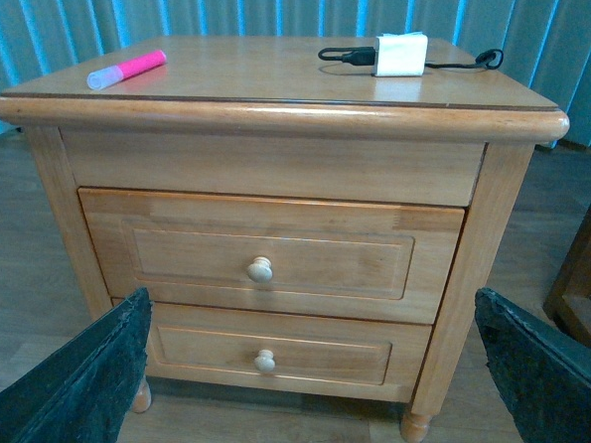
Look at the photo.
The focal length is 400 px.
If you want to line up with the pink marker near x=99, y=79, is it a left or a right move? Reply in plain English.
To reach the pink marker near x=99, y=79, the hand has to go left.
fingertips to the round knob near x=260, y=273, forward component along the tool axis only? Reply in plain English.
The fingertips would draw even with the round knob near x=260, y=273 after a forward move of 23.5 cm.
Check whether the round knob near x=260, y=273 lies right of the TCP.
nope
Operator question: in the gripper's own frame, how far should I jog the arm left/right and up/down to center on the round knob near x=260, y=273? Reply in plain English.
To center the round knob near x=260, y=273 on the tool axis, the gripper moves 2.2 cm left and 18.4 cm down.
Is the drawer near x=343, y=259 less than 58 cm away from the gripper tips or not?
yep
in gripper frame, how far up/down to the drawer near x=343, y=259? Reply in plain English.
The TCP, moving up or down in gripper coordinates to center on the drawer near x=343, y=259, needs to go 17.0 cm down.
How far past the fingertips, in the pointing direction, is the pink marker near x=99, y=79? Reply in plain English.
Only counting the approach direction, the pink marker near x=99, y=79 is forward of the fingertip plane by 28.1 cm.
